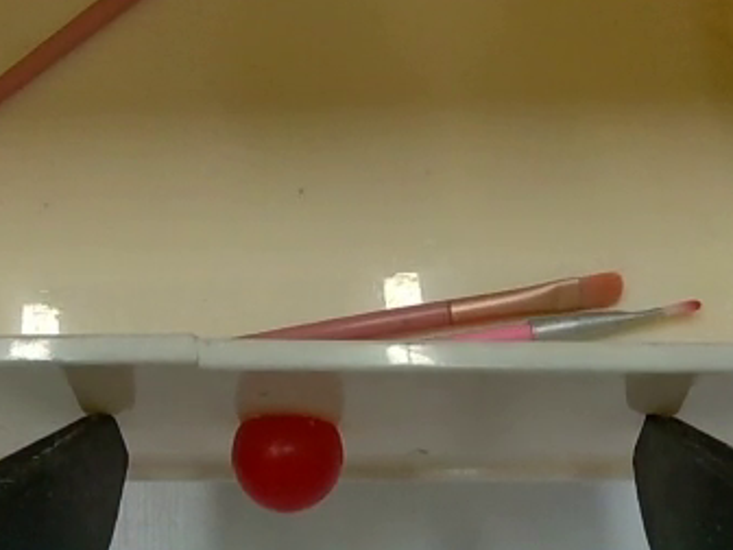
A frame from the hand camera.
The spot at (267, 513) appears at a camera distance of 13.2 inches.
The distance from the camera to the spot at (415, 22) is 9.1 inches.
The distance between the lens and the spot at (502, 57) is 8.9 inches.
